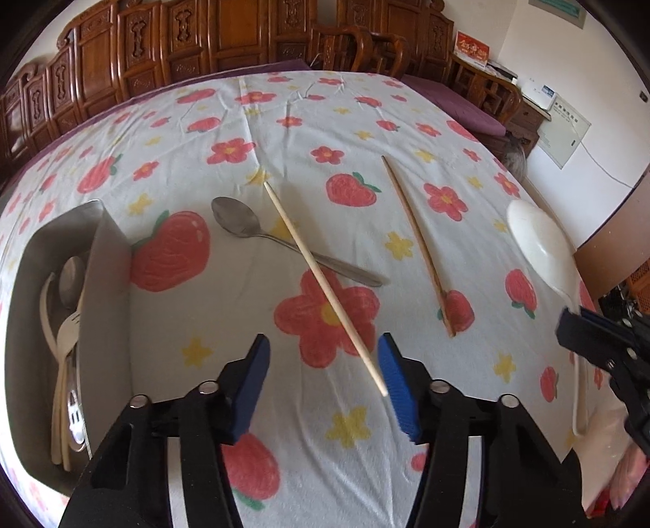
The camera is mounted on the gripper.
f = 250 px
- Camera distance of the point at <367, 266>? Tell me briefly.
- 7.2 inches or so.
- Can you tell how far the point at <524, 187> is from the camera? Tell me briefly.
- Roughly 48.2 inches.
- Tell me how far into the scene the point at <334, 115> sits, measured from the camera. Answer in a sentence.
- It's 12.1 inches away.
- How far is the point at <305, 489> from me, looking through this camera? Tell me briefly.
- Estimated at 4.1 inches.
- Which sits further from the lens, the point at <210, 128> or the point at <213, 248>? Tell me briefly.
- The point at <210, 128>, I'd say.
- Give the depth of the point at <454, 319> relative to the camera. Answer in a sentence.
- I'd say 6.7 inches.
